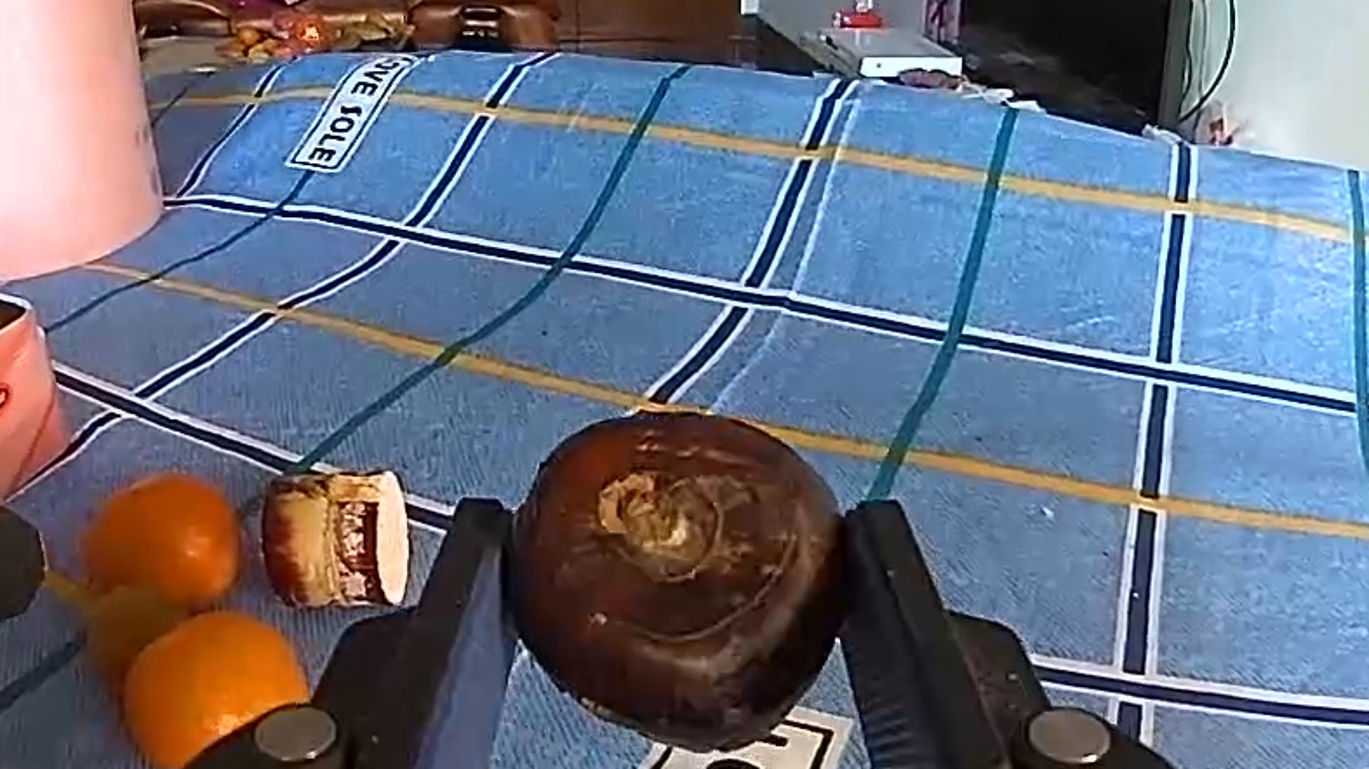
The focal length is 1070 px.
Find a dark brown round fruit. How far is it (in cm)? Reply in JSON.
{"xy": [672, 581], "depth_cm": 10.6}
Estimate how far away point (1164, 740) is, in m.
0.198
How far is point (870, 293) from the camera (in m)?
0.395
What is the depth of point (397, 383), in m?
0.345
